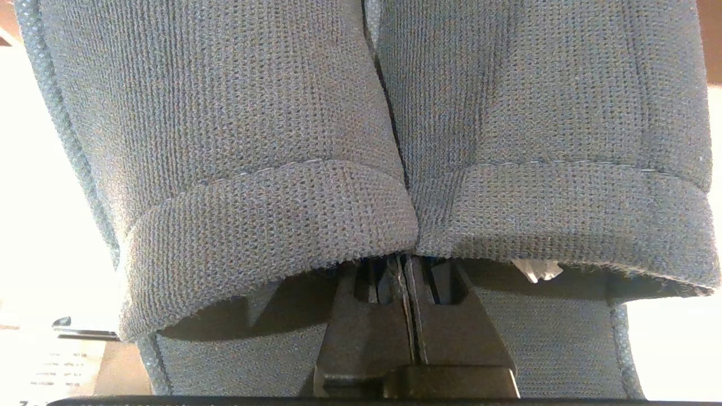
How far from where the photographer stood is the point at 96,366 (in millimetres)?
398

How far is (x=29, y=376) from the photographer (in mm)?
395

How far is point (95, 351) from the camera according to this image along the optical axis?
404mm
